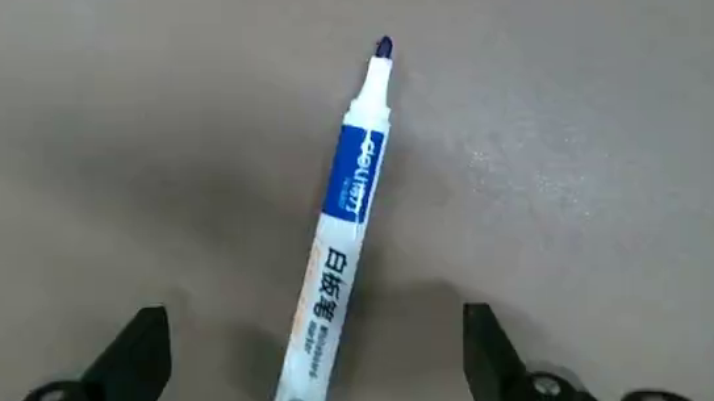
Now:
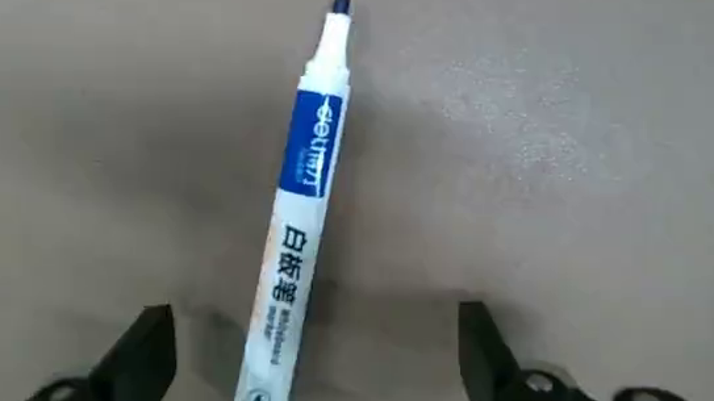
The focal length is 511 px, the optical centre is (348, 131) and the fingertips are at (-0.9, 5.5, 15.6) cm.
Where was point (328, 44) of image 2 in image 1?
[371, 84]
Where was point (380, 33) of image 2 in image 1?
[417, 76]
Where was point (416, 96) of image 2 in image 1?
[448, 134]
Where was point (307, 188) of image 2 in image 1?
[348, 214]
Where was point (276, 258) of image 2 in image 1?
[318, 278]
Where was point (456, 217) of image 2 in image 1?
[483, 245]
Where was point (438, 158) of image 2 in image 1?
[467, 190]
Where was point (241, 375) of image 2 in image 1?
[279, 386]
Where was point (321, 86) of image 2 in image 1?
[364, 122]
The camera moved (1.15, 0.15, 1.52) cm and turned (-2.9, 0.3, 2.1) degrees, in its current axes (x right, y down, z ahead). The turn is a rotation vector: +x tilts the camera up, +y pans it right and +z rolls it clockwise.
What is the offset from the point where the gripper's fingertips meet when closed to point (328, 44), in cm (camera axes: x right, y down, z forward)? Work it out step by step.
Match in image 1: (371, 84)
Lens distortion: small
Without the rotation = (371, 84) rotated by (2.9, -0.3, -2.1) degrees = (366, 57)
Disparity in x = 366 - 328 = 38 px
Pixels from centre = 366 - 348 = 18 px
Depth = (focal length * move right - pixels from centre * move ahead) / disparity = (511 * 1.15 - 18 * 1.52) / 38 = (587.65 - 27.36) / 38 = 560.29 / 38 = 14.7 cm
Right of the camera = (x - centre x) * depth / focal length = (328 - 348) * 14.7 / 511 = -0.6 cm
Down from the camera = (y - centre y) * depth / focal length = (44 - 131) * 14.7 / 511 = -2.5 cm
Offset = (right, down, depth) - fingertips = (-0.6, -2.5, 14.7) - (-0.9, 5.5, 15.6) = (0.3, -8.0, -0.9) cm
If I closed now, would that point be between the fingertips? no
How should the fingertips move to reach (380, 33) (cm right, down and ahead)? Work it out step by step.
Match in image 1: (417, 76)
Lens distortion: small
Without the rotation = (417, 76) rotated by (2.9, -0.3, -2.1) degrees = (412, 47)
Disparity in x = 412 - 380 = 32 px
Pixels from centre = 412 - 348 = 64 px
Depth = (focal length * move right - pixels from centre * move ahead) / disparity = (511 * 1.15 - 64 * 1.52) / 32 = (587.65 - 97.28) / 32 = 490.37 / 32 = 15.3 cm
Right of the camera = (x - centre x) * depth / focal length = (380 - 348) * 15.3 / 511 = 1.0 cm
Down from the camera = (y - centre y) * depth / focal length = (33 - 131) * 15.3 / 511 = -2.9 cm
Offset = (right, down, depth) - fingertips = (1.0, -2.9, 15.3) - (-0.9, 5.5, 15.6) = (1.9, -8.4, -0.3) cm
If I closed now, would that point be between the fingertips? no
